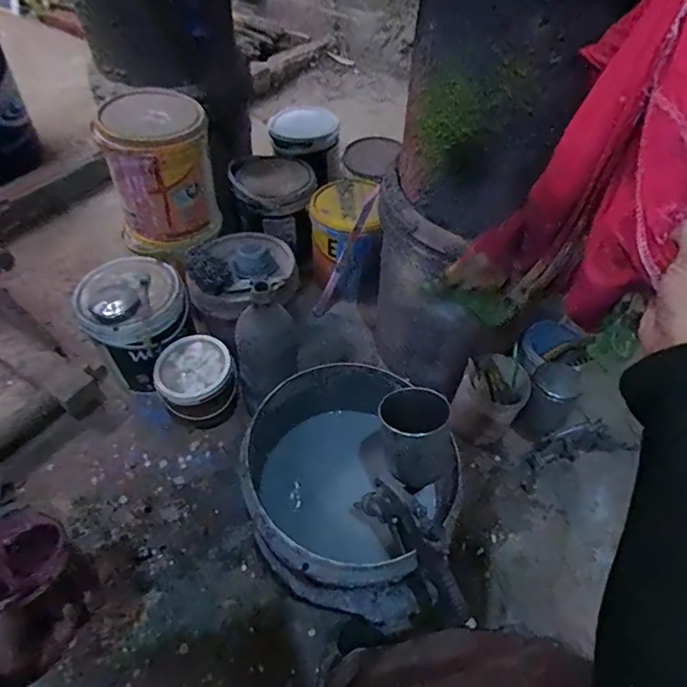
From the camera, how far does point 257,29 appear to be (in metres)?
2.190

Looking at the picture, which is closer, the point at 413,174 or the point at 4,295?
the point at 413,174

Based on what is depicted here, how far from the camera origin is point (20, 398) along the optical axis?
93.9 cm

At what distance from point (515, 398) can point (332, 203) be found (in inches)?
21.48

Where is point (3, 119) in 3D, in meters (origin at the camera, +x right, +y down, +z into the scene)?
(-0.994, -0.655, 1.449)

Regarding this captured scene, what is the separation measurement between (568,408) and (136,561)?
75.3 centimetres

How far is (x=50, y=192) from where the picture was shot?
1438mm

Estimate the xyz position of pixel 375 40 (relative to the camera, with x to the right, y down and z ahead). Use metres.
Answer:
(0.138, -1.308, 2.139)

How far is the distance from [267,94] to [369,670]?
196.3 cm

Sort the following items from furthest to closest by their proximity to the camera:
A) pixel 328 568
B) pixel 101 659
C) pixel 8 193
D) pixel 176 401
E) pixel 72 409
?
pixel 8 193
pixel 72 409
pixel 176 401
pixel 101 659
pixel 328 568

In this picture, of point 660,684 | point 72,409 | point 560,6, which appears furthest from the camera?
point 72,409

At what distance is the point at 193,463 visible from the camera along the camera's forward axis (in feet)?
2.947

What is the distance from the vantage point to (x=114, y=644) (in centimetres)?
70.6

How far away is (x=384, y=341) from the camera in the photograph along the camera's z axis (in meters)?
0.997

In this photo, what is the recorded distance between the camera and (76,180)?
1.467m

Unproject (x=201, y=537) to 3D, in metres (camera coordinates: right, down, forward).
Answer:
(-0.233, 0.318, 0.813)

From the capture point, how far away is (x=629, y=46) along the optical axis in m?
0.397

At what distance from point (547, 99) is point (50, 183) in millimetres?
1407

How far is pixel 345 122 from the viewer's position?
6.745ft

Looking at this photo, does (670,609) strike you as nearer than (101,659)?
Yes

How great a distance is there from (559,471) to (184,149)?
0.900 m

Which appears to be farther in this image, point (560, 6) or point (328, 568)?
point (328, 568)

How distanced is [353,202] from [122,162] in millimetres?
472
